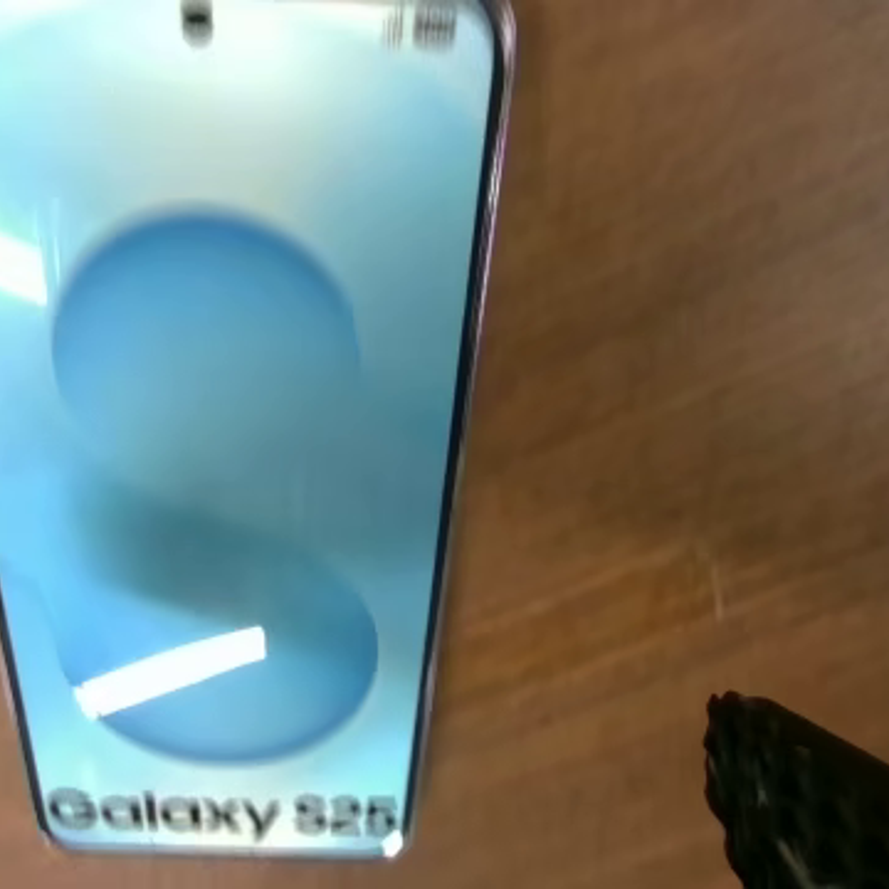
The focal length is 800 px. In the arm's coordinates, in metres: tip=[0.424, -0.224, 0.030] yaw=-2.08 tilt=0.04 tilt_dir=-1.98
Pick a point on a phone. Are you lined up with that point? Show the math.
Phone: pixel (201, 169)
Spot straight below the gripper: (342, 585)
Offset right in the picture ≈ -0.017 m
Offset up in the picture ≈ 0.061 m
Picture right, in the arm's axes = (cos(yaw), sin(yaw)) = (cos(-2.08), sin(-2.08)) = (-0.487, -0.873)
Picture up, in the arm's axes = (-sin(yaw), cos(yaw)) = (0.873, -0.487)
Move = offset right × picture right + offset up × picture up = -0.017 × (-0.487, -0.873) + 0.061 × (0.873, -0.487) = (0.062, -0.015) m
New position = tip + move = (0.424, -0.224) + (0.062, -0.015) = (0.486, -0.239) m
Length of the move = √(0.062² + (-0.015)²) = 0.064 m
Lined up (within 0.02 m)? 0.064 ≥ 0.02, so no
